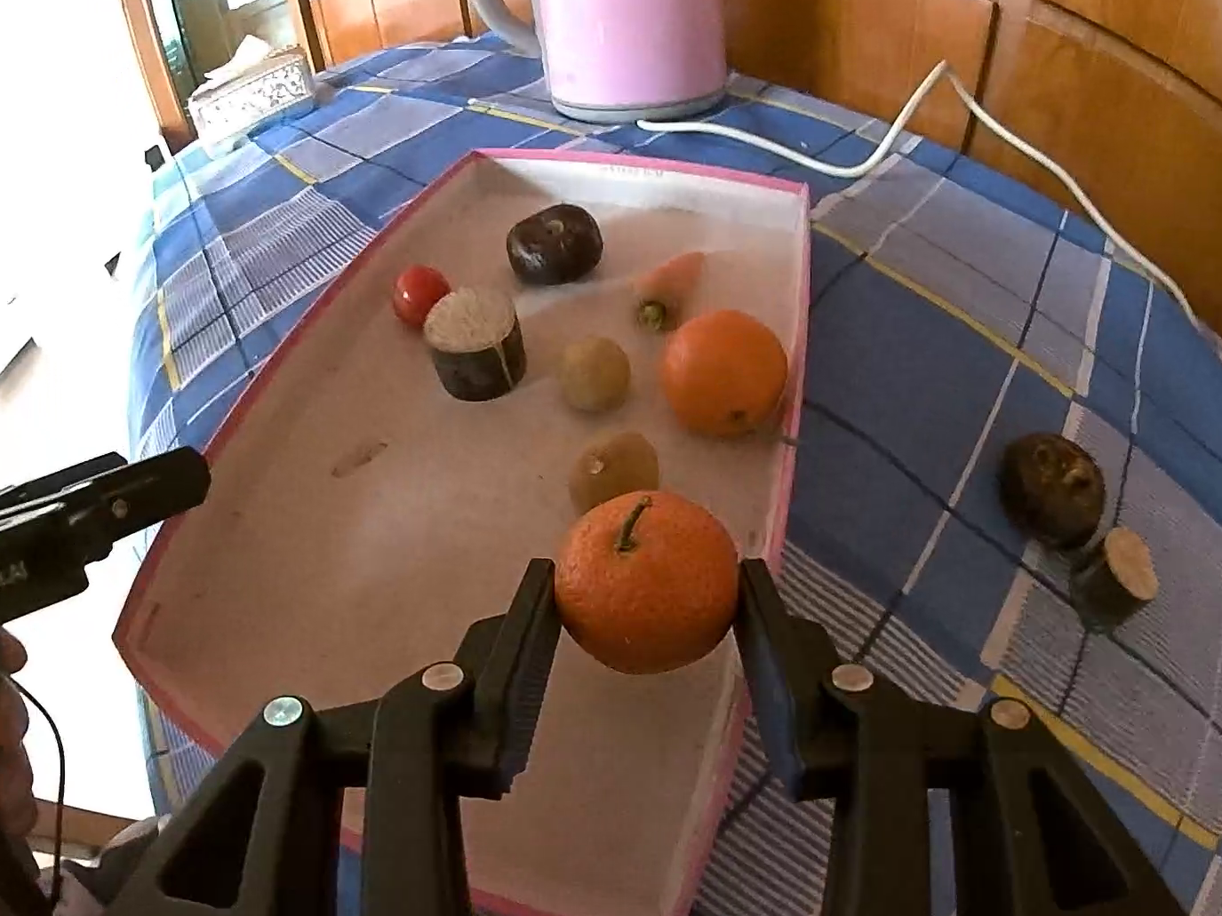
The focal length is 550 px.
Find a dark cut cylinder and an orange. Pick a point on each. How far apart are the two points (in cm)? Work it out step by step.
Dark cut cylinder: at (472, 326), depth ~ 17.9 cm
Orange: at (645, 575), depth ~ 9.3 cm
Offset across the image ~ 8.5 cm
Depth offset = 17.9 - 9.3 = 8.6 cm
Distance = sqrt(offset across the image**2 + depth offset**2) = sqrt(8.5**2 + 8.6**2) = 12.1 cm
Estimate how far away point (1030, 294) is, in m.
0.24
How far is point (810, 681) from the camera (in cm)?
7.5
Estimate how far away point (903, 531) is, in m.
0.17
